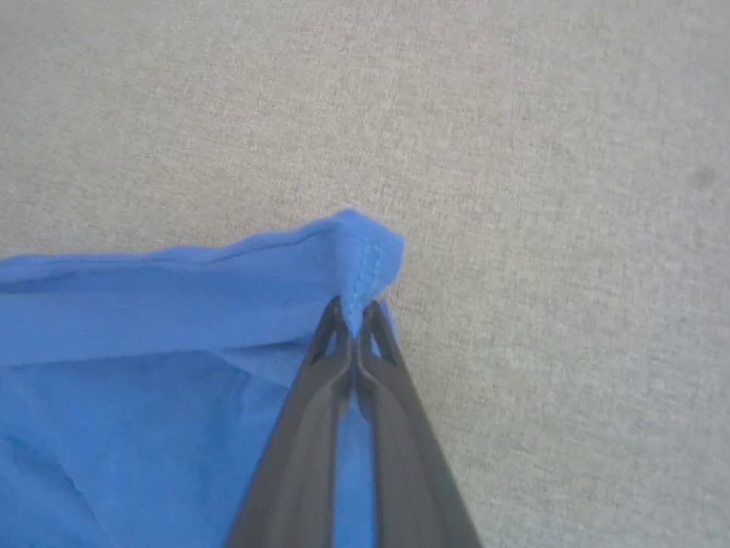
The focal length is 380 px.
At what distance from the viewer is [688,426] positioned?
6.18 inches

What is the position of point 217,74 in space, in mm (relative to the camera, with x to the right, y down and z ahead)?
(-83, -113, 206)

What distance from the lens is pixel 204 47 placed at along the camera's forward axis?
0.694 feet

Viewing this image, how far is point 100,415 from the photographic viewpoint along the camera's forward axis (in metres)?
0.170

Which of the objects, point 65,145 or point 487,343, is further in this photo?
point 65,145

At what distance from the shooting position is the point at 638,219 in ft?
0.571

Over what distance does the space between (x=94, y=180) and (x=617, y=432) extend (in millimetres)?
283

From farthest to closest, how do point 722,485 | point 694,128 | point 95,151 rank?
point 95,151 → point 694,128 → point 722,485

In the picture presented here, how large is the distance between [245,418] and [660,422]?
0.571 feet

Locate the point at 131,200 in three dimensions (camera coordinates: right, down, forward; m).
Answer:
(-0.126, -0.040, 0.194)

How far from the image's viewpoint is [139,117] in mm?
204

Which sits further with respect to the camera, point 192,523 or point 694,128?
point 694,128

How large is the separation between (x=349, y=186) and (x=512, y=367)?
111mm

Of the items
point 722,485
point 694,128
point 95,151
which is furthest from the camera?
point 95,151

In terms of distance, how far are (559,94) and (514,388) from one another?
5.66 inches

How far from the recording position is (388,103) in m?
0.195

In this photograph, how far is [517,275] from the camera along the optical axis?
17.2 cm

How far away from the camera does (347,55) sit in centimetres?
20.3

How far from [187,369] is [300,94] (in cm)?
15.3

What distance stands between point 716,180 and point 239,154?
0.228 m

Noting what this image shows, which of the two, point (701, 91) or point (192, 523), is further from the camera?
point (701, 91)

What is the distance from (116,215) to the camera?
19.3 cm

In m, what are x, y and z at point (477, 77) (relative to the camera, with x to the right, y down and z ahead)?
(0.058, -0.101, 0.195)
